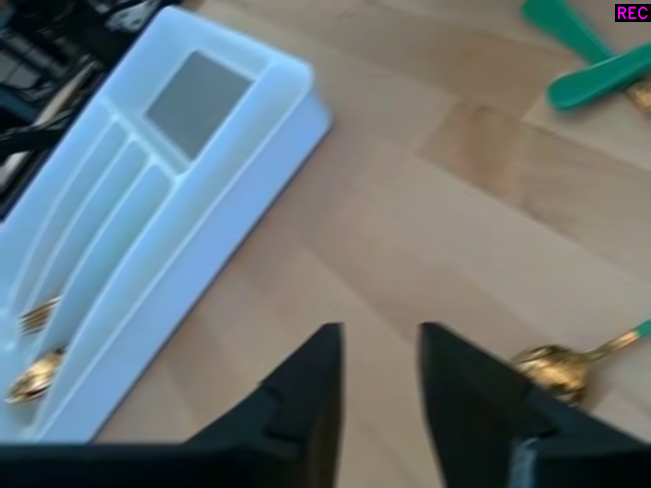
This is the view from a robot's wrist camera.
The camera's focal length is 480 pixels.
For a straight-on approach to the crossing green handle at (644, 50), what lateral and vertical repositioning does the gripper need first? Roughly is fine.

146 mm right, 74 mm up

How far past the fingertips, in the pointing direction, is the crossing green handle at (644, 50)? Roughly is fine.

172 mm

